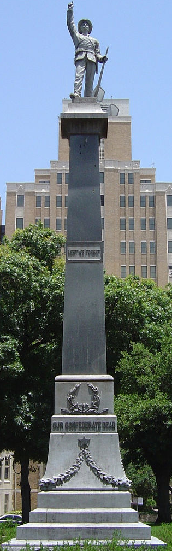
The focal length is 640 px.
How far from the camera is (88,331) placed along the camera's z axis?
1209cm

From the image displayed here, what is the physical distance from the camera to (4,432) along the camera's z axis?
2285cm

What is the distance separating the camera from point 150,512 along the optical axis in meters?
48.7

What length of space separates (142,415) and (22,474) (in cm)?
640

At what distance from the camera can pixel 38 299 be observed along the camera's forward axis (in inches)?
945

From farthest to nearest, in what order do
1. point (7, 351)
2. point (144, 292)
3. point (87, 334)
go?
point (144, 292) → point (7, 351) → point (87, 334)

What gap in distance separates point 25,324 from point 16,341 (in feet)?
6.93

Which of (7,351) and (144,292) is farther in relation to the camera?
(144,292)

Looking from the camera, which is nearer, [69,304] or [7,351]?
[69,304]

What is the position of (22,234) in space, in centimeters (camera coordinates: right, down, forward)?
(-278, -179, 2800)

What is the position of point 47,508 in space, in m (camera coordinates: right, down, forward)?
(-0.64, 3.86, 10.68)

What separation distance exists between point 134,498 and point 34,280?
94.7 ft

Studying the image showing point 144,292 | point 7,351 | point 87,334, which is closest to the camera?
point 87,334

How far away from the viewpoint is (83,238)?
41.7 ft

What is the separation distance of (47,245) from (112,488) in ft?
57.4

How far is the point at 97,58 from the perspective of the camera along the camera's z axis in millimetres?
14004

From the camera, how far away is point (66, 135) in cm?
1376

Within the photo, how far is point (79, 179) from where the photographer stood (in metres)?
13.1

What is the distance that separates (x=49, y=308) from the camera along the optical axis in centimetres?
2365

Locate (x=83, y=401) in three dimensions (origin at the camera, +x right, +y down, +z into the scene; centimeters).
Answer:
(-4, 228, 1165)

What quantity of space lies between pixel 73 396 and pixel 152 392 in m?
12.6

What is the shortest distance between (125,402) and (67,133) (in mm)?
12450
